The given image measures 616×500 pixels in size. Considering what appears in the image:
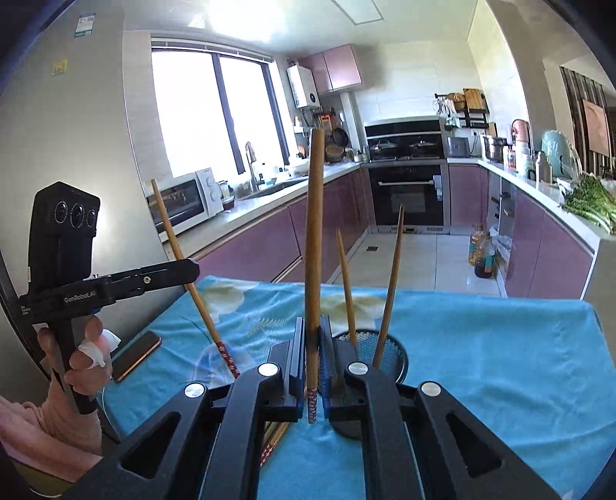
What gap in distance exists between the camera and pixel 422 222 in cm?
225.8

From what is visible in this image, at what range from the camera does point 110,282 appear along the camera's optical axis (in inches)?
4.48

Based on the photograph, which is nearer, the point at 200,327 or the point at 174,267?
the point at 174,267

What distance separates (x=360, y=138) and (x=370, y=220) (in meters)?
1.060

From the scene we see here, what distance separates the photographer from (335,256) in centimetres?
186.0

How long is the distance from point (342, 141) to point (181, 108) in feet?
6.483

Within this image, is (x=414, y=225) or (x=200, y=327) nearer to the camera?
(x=200, y=327)

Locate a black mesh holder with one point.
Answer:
(389, 356)

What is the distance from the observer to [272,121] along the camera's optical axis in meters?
2.160

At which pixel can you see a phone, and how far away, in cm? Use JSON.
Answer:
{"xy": [137, 356], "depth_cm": 37.3}

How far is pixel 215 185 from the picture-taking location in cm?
108.4

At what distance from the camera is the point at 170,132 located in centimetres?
120.1

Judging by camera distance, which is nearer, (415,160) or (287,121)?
(415,160)

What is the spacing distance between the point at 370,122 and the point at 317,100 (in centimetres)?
68.7

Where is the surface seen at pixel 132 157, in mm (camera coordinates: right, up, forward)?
(-485, 298, 459)

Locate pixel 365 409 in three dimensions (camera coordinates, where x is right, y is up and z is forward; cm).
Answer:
(1.8, -4.6, 6.4)

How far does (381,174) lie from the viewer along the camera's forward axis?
2228mm

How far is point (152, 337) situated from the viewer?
1.383ft

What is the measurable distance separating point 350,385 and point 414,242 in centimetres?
237.1
